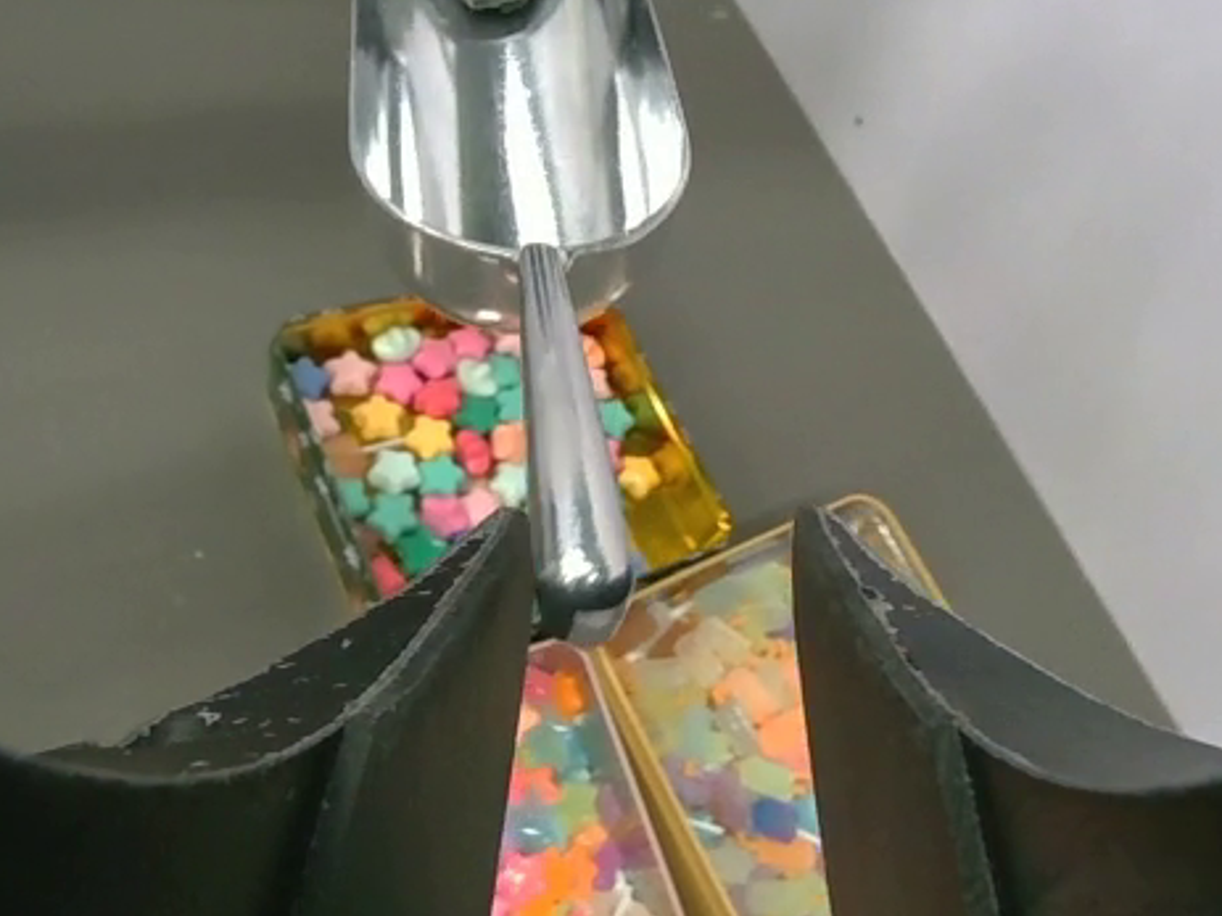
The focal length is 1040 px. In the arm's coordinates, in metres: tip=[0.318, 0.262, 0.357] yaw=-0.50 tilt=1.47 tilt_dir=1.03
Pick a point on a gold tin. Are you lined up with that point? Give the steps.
Gold tin: pixel (698, 671)
Going straight down, the gripper lands at: (319, 881)
Error right in the image: about 0.156 m
Error up in the image: about 0.101 m
Image right, in the arm's axes = (cos(yaw), sin(yaw)) = (cos(-0.50), sin(-0.50)) = (0.878, -0.479)
Image up, in the arm's axes = (-sin(yaw), cos(yaw)) = (0.479, 0.878)
Move = error right * image right + error up * image up = 0.156 * (0.878, -0.479) + 0.101 * (0.479, 0.878) = (0.185, 0.014) m
New position = tip + move = (0.318, 0.262) + (0.185, 0.014) = (0.503, 0.276) m
Length of the move = sqrt(0.185^2 + 0.014^2) = 0.186 m
Lined up (within 0.02 m)? 0.186 >= 0.02, so no
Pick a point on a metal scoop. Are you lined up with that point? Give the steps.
Metal scoop: pixel (521, 143)
Going straight down, the gripper lands at: (319, 881)
Error right in the image: about -0.026 m (as if seen from straight overhead; perspective puts the point's pixel right of the landing spot)
Error up in the image: about 0.079 m
Image right, in the arm's axes = (cos(yaw), sin(yaw)) = (cos(-0.50), sin(-0.50)) = (0.878, -0.479)
Image up, in the arm's axes = (-sin(yaw), cos(yaw)) = (0.479, 0.878)
Move = error right * image right + error up * image up = -0.026 * (0.878, -0.479) + 0.079 * (0.479, 0.878) = (0.015, 0.082) m
New position = tip + move = (0.318, 0.262) + (0.015, 0.082) = (0.333, 0.344) m
Length of the move = sqrt(0.015^2 + 0.082^2) = 0.083 m
Lined up (within 0.02 m)? 0.083 >= 0.02, so no
